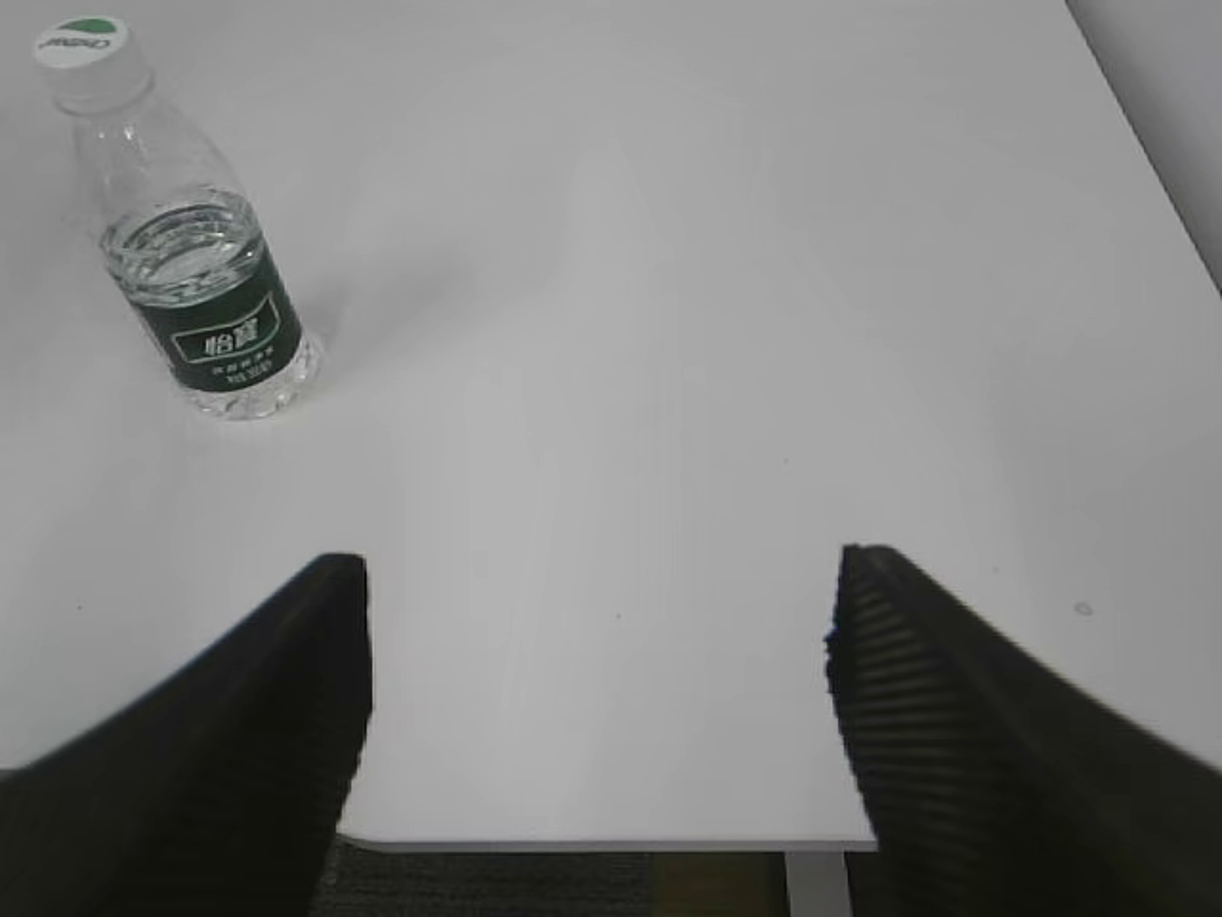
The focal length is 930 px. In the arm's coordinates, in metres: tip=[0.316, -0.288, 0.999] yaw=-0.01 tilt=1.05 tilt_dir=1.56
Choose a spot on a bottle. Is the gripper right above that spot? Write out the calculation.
Bottle: pixel (176, 228)
Where the gripper would land: (592, 915)
Error right in the image: about -0.156 m
Error up in the image: about 0.218 m
Image right, in the arm's axes = (cos(yaw), sin(yaw)) = (cos(-0.01), sin(-0.01)) = (1.000, -0.010)
Image up, in the arm's axes = (-sin(yaw), cos(yaw)) = (0.010, 1.000)
Move = error right * image right + error up * image up = -0.156 * (1.000, -0.010) + 0.218 * (0.010, 1.000) = (-0.154, 0.220) m
Target = tip + move = (0.316, -0.288) + (-0.154, 0.220) = (0.162, -0.068) m
Distance to move = sqrt((-0.154)^2 + 0.220^2) = 0.269 m
Lined up (within 0.02 m)? 0.269 >= 0.02, so no
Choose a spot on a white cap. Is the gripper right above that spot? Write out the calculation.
White cap: pixel (96, 67)
Where the gripper would land: (592, 915)
Error right in the image: about -0.161 m
Error up in the image: about 0.225 m
Image right, in the arm's axes = (cos(yaw), sin(yaw)) = (cos(-0.01), sin(-0.01)) = (1.000, -0.010)
Image up, in the arm's axes = (-sin(yaw), cos(yaw)) = (0.010, 1.000)
Move = error right * image right + error up * image up = -0.161 * (1.000, -0.010) + 0.225 * (0.010, 1.000) = (-0.159, 0.227) m
Target = tip + move = (0.316, -0.288) + (-0.159, 0.227) = (0.157, -0.061) m
Distance to move = sqrt((-0.159)^2 + 0.227^2) = 0.277 m
Lined up (within 0.02 m)? 0.277 >= 0.02, so no
